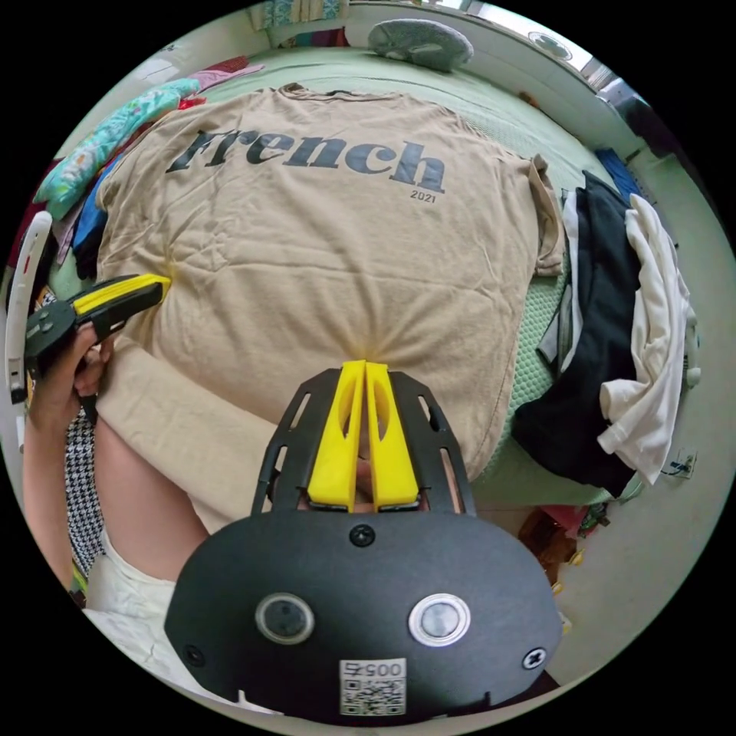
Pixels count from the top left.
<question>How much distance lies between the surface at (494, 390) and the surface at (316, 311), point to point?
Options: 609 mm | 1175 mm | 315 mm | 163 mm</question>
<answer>163 mm</answer>
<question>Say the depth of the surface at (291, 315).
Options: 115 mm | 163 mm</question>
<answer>163 mm</answer>
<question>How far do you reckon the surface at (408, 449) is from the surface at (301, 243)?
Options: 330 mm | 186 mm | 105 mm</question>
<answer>186 mm</answer>
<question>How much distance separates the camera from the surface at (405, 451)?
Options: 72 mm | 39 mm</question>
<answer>72 mm</answer>
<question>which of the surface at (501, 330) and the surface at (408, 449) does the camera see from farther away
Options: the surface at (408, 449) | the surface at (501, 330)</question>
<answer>the surface at (501, 330)</answer>
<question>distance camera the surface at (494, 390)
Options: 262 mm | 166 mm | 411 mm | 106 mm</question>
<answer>166 mm</answer>
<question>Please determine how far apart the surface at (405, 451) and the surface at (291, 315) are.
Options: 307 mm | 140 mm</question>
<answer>140 mm</answer>
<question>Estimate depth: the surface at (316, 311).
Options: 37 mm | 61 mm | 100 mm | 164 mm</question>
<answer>164 mm</answer>
